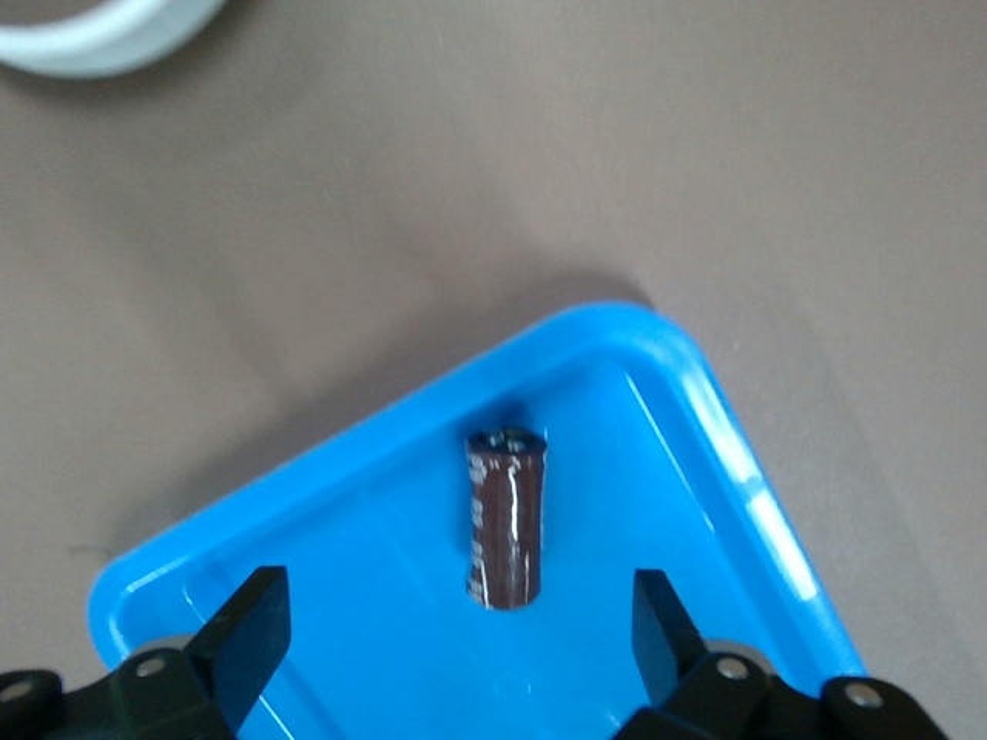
How wide is the capacitor, for grasping purposes? Answer in centimeters. Tell me briefly. Answer: Just about 2.6 cm.
Sanity check: how long is the capacitor really? Answer in centimeters. Tell me briefly. Answer: Approximately 6.8 cm.
Looking at this photo, what's the depth of the capacitor? Answer in centimeters. Tell me briefly. Answer: Somewhere near 21.1 cm.
